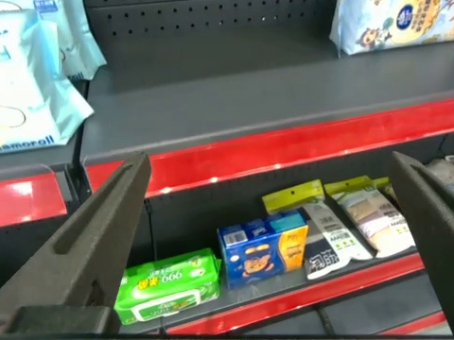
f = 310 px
Q1. Which has the lower depth value, the light blue printed pack at (89,55) or the green wipes pack at (168,284)?
A1. light blue printed pack

Q2. Between the light blue printed pack at (89,55) and the blue box at (263,242), how far is it in metres? No need to be exact. Just the number.
A2. 0.39

Q3. Before I do anything, I need to know how wide the blue box at (263,242) is. Answer in metres. No need to be exact. Just the number.
A3. 0.16

